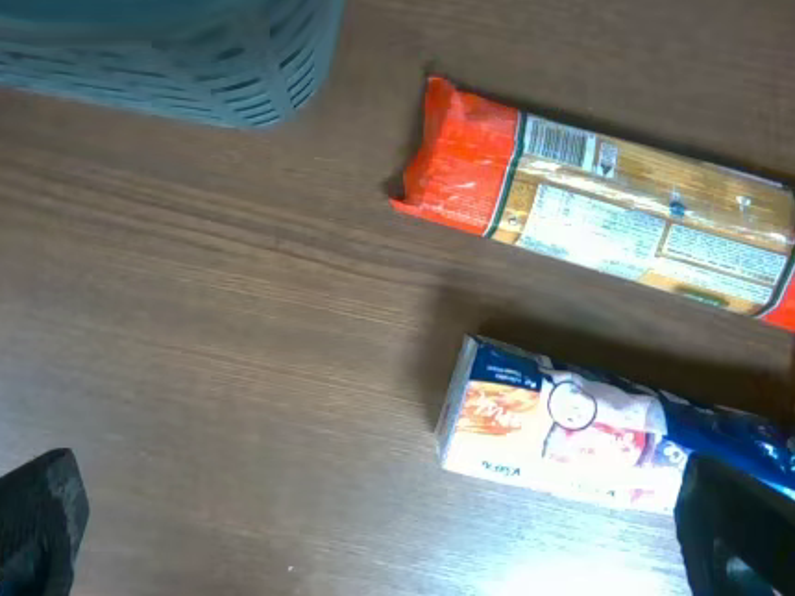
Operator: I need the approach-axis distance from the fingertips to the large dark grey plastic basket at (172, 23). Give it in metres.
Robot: The large dark grey plastic basket at (172, 23) is 0.051 m ahead.
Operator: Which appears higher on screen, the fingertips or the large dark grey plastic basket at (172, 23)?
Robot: The large dark grey plastic basket at (172, 23) is higher in the picture.
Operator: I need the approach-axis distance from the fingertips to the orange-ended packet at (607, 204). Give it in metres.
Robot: The orange-ended packet at (607, 204) is 0.271 m ahead.
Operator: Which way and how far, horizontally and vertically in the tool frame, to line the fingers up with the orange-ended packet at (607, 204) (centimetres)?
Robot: In gripper coordinates, pointing the fingers straight at the orange-ended packet at (607, 204) calls for a shift of 13.3 cm right and 4.7 cm down.
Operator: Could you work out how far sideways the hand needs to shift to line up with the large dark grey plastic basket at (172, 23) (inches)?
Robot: Roughly 1.6 in left.
